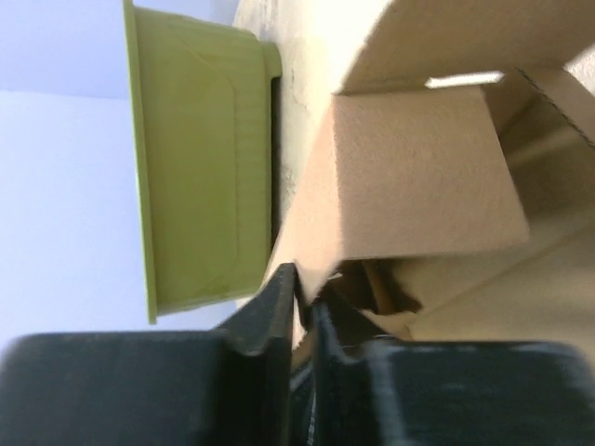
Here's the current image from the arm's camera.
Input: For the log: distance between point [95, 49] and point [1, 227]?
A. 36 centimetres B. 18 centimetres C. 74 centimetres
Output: A. 36 centimetres
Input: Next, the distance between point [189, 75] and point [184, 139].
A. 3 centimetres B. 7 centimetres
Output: B. 7 centimetres
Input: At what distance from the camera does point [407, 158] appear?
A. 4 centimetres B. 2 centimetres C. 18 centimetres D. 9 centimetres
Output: D. 9 centimetres
